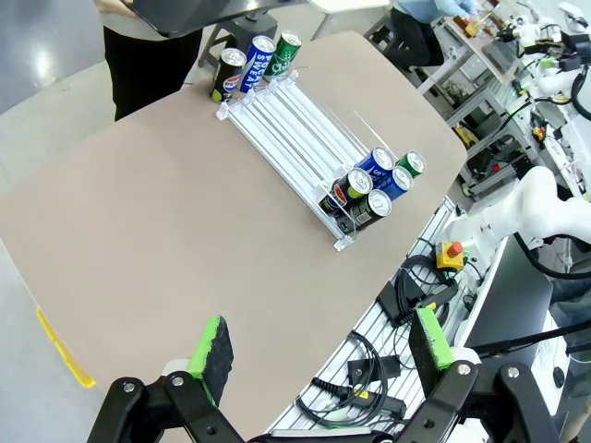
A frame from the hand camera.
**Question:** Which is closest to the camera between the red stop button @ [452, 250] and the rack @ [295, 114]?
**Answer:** The rack.

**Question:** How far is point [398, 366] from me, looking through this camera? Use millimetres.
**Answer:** Approx. 773 millimetres.

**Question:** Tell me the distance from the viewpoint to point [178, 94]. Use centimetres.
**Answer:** Approx. 63.3 centimetres.

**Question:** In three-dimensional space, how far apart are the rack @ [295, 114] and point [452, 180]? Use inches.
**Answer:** Approx. 20.4 inches.

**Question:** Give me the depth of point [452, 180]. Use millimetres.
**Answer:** Approx. 925 millimetres.

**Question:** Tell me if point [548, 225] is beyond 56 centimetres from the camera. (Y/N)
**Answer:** Y.

